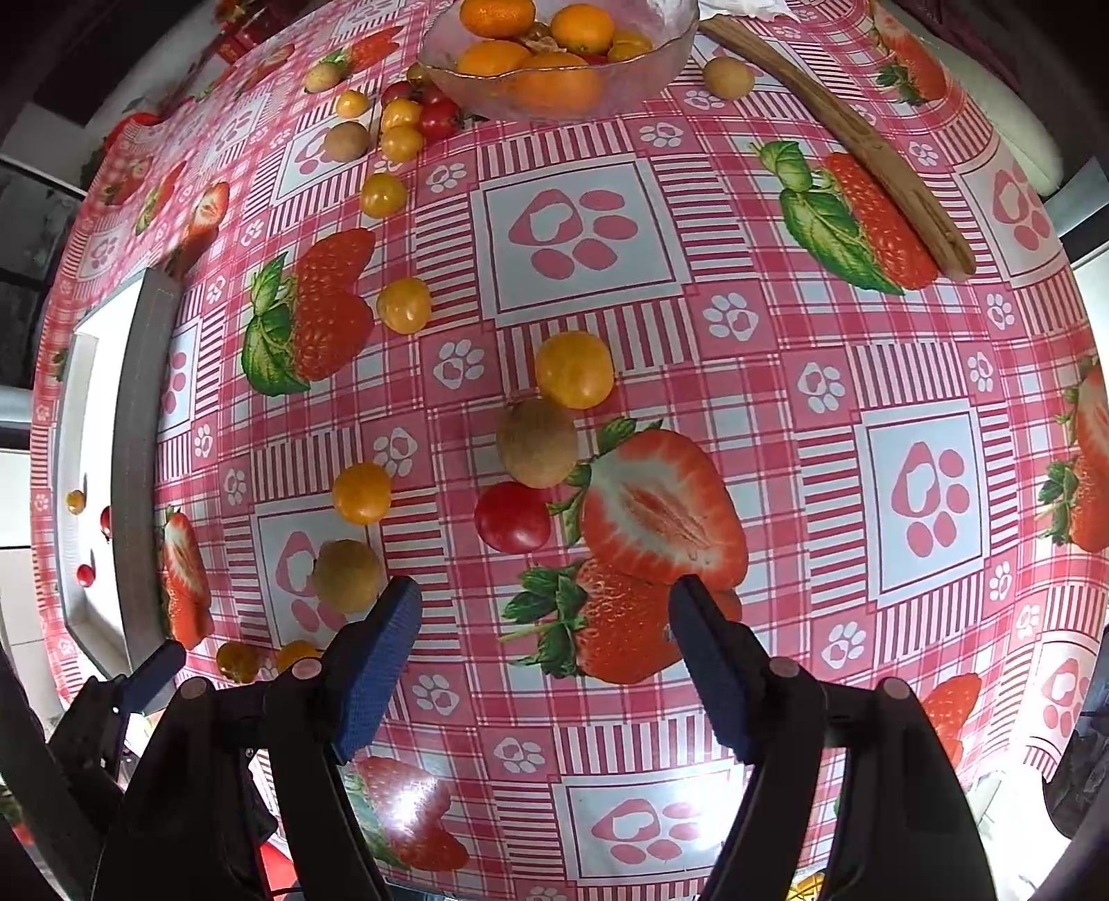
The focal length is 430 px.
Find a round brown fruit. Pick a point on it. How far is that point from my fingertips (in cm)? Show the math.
Where the fingertips would meet: pixel (547, 590), depth ~ 12.9 cm
Round brown fruit: pixel (537, 436), depth ~ 12.2 cm
Forward = object depth - fingertip depth = 12.2 - 12.9 = -0.7 cm
Right of the fingertips ~ -0.3 cm
Down from the fingertips ~ -4.7 cm
Straight-line distance = sqrt(forward**2 + right**2 + down**2) = sqrt((-0.7)**2 + (-0.3)**2 + (-4.7)**2) = 4.8 cm
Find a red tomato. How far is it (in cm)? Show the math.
Location: (510, 514)
Opposite edges: (500, 483), (523, 552)
Span in the image = sqrt((523 - 500)**2 + (552 - 483)**2) = 73 px
Real span ~ 2.2 cm
Distance = focal length * real span / span in the image = 430 * 2.2 / 73 = 13.0 cm
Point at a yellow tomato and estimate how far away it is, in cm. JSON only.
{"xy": [402, 301], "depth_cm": 13.7}
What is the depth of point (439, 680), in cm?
14.7
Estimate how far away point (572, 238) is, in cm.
14.4
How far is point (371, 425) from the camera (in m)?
0.15
